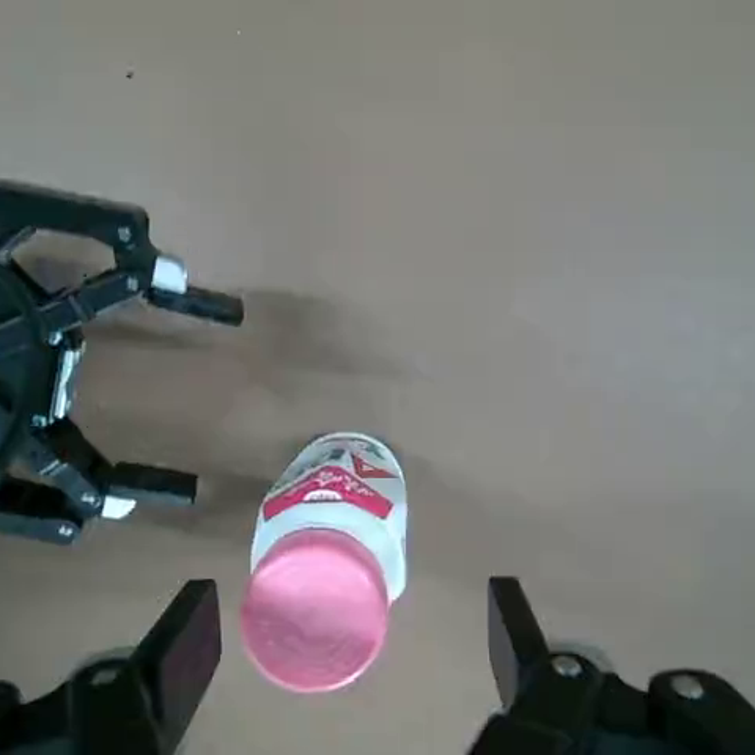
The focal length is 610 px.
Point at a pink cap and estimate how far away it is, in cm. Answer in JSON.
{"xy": [316, 596], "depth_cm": 14.9}
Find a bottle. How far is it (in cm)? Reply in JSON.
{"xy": [327, 567], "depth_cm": 14.9}
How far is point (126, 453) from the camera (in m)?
0.357
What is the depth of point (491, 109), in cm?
36.1
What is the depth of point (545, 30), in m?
0.362
